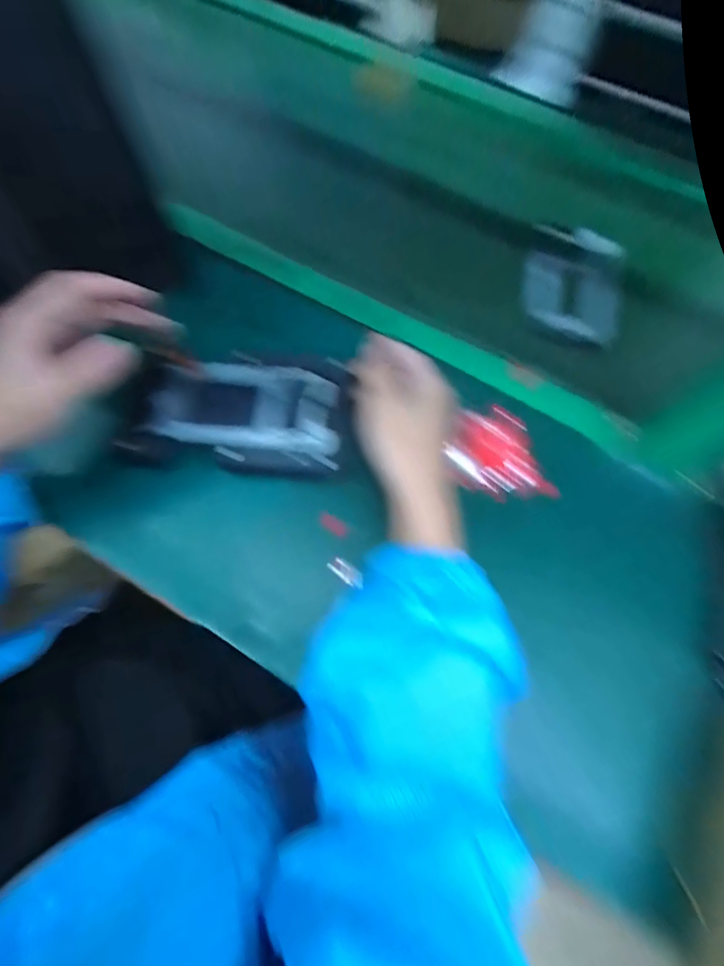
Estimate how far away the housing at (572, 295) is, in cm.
45.3
